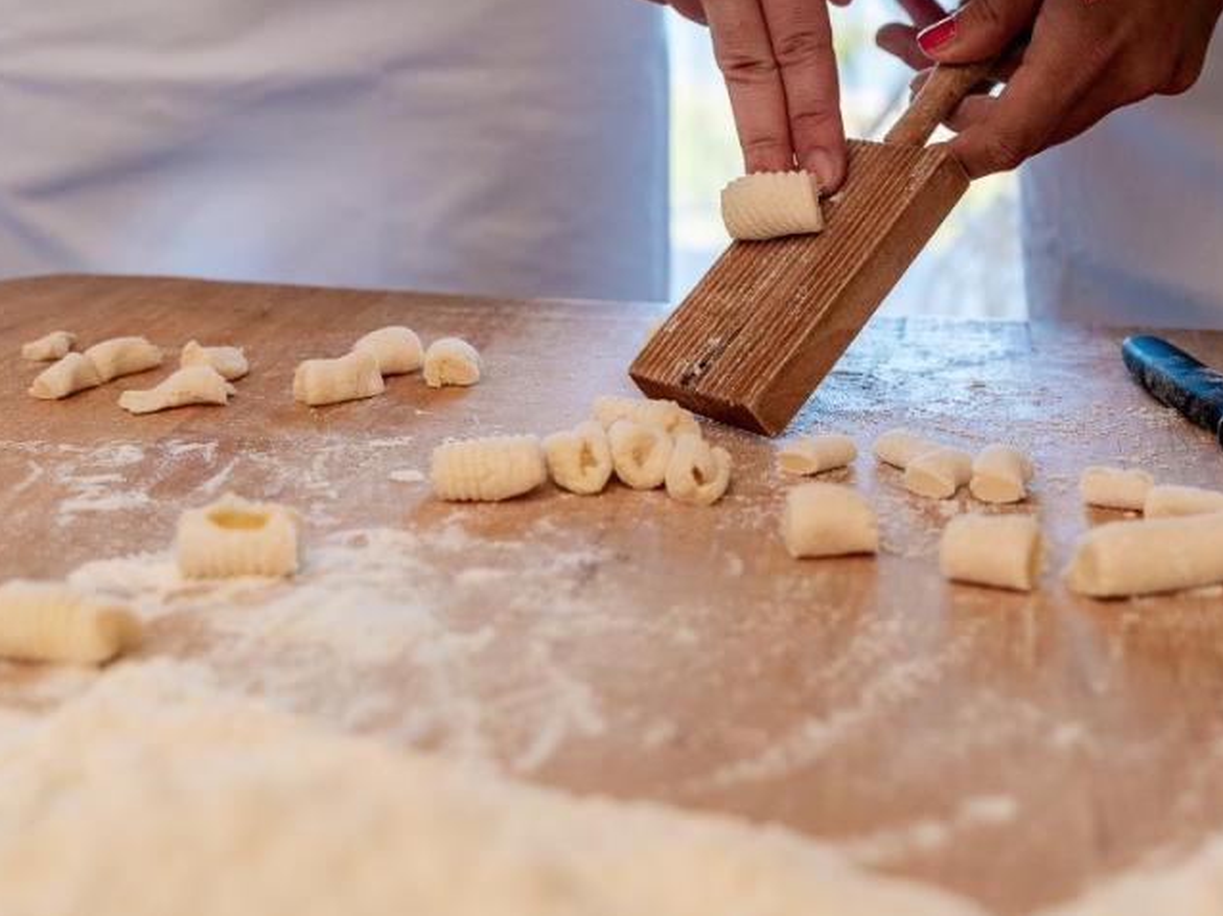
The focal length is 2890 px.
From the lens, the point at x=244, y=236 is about 129 centimeters away.
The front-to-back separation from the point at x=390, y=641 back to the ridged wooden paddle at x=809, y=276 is 16 centimeters.
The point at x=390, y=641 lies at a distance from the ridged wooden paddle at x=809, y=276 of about 22 centimeters.
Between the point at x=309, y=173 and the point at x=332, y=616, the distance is 49 centimeters.
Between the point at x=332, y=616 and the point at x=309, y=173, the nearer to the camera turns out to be the point at x=332, y=616.
